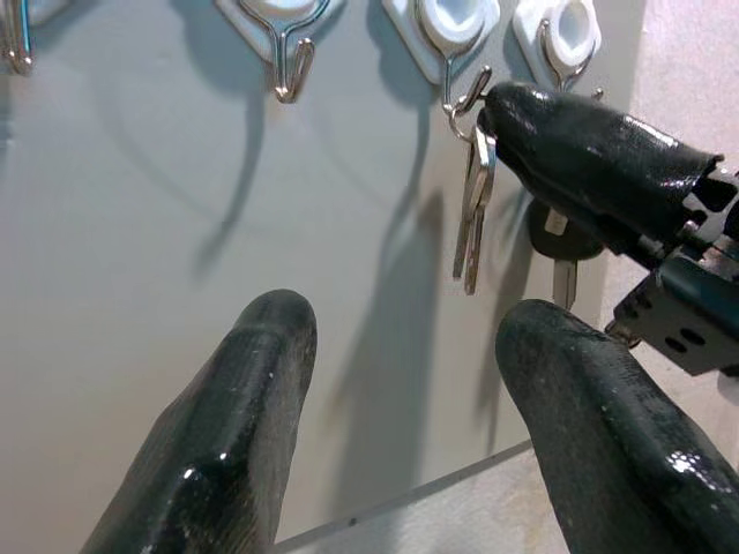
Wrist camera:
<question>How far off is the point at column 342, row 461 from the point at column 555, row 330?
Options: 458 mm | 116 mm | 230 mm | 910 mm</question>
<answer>116 mm</answer>
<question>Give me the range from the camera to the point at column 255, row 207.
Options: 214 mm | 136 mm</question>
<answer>136 mm</answer>
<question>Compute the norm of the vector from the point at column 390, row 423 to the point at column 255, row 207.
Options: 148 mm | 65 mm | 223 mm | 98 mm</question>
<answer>98 mm</answer>
